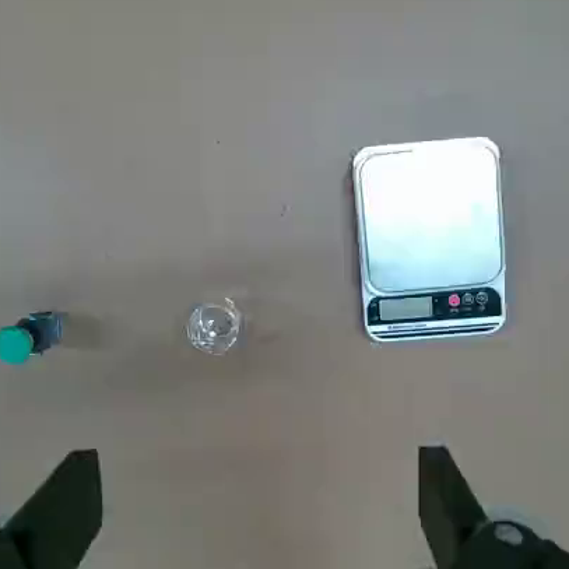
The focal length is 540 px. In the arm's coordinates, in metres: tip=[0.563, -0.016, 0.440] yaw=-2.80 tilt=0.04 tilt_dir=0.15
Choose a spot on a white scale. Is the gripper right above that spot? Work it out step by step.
White scale: pixel (429, 217)
Spot straight below the gripper: (305, 268)
Gap right in the image ≈ 0.127 m
Gap up in the image ≈ 0.055 m
Image right, in the arm's axes = (cos(yaw), sin(yaw)) = (cos(-2.80), sin(-2.80)) = (-0.942, -0.335)
Image up, in the arm's axes = (-sin(yaw), cos(yaw)) = (0.335, -0.942)
Move = gap right × image right + gap up × image up = 0.127 × (-0.942, -0.335) + 0.055 × (0.335, -0.942) = (-0.101, -0.094) m
Target = tip + move = (0.563, -0.016) + (-0.101, -0.094) = (0.462, -0.110) m
Length of the move = √((-0.101)² + (-0.094)²) = 0.138 m
Lined up (within 0.02 m)? 0.138 ≥ 0.02, so no
